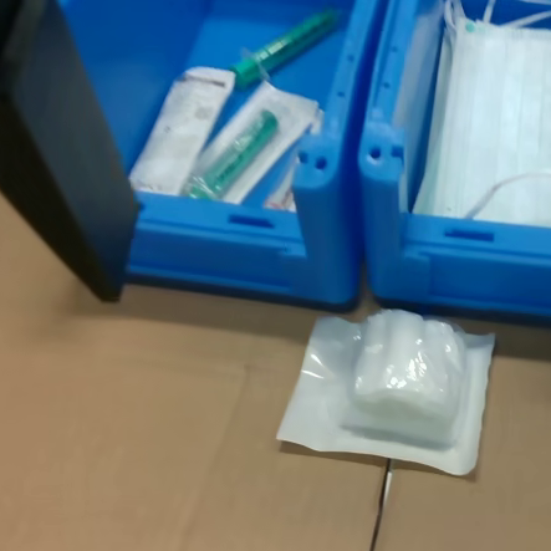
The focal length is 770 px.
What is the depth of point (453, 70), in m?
0.442
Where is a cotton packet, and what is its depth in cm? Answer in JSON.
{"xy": [392, 384], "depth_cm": 31.3}
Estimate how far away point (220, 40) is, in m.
0.483
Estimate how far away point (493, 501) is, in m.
0.311
